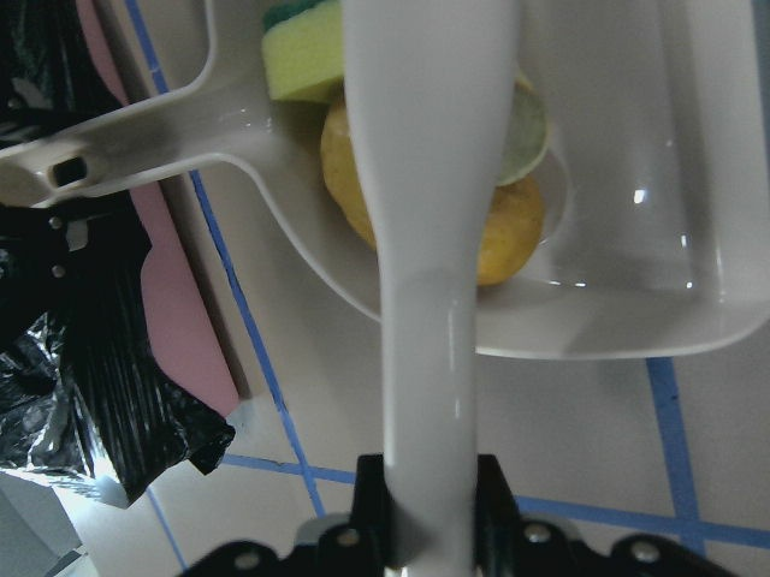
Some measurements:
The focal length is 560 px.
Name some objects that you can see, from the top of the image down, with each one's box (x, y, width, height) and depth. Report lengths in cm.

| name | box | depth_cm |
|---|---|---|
| yellow green sponge | [262, 0, 82, 103] | 18.0 |
| black plastic bag | [0, 0, 235, 506] | 29.8 |
| pink board | [77, 0, 161, 416] | 34.0 |
| white plastic container | [0, 0, 770, 358] | 20.0 |
| pale green round object | [497, 78, 52, 108] | 17.7 |
| yellow fruit | [320, 97, 224, 189] | 19.5 |

